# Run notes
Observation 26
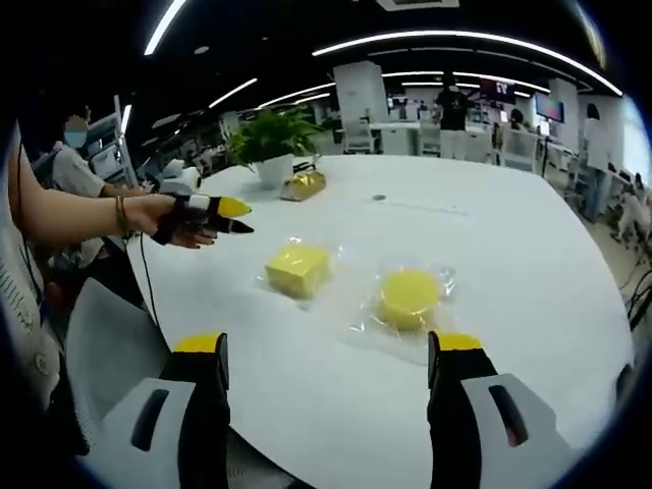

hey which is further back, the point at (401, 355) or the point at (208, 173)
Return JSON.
{"value": "point at (208, 173)"}
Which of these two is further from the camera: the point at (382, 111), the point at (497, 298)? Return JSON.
{"value": "point at (382, 111)"}
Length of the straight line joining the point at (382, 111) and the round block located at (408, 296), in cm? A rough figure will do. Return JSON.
{"value_cm": 544}
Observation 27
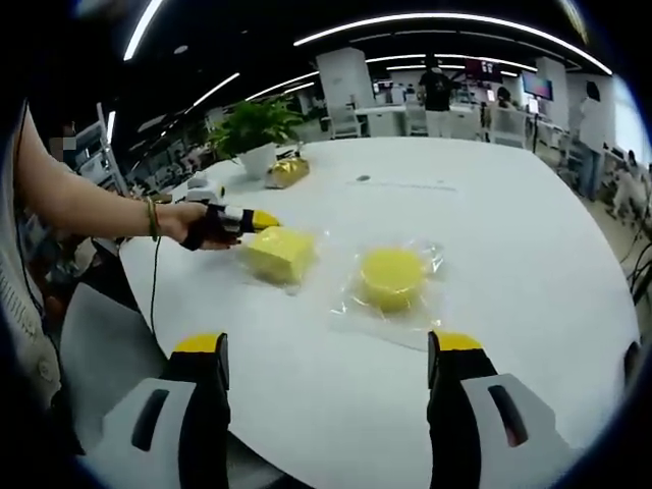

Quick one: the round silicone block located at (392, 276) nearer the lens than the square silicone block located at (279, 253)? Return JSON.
{"value": true}
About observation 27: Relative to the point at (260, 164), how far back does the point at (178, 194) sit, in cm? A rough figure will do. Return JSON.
{"value_cm": 38}
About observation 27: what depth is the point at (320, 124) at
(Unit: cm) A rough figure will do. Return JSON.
{"value_cm": 409}
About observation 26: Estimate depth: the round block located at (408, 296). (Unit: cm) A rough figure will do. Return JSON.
{"value_cm": 24}
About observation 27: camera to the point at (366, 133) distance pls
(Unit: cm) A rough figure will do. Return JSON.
{"value_cm": 298}
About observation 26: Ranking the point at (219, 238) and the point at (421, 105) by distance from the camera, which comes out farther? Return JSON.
{"value": "point at (421, 105)"}
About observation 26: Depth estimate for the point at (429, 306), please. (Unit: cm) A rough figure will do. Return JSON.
{"value_cm": 23}
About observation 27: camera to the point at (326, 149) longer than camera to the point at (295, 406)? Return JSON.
{"value": true}
